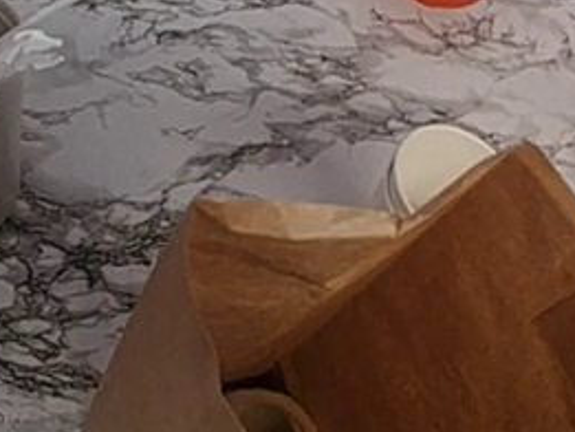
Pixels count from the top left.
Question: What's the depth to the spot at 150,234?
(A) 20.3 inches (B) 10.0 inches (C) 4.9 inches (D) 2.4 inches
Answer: A

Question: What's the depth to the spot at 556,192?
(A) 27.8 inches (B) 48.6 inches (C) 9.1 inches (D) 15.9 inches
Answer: C

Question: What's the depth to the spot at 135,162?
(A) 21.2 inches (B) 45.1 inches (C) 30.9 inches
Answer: A

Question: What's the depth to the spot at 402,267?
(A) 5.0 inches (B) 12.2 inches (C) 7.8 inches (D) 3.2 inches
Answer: B

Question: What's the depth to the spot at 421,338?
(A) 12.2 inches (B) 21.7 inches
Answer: A

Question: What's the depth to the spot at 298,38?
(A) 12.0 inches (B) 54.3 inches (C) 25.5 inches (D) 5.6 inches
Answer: C

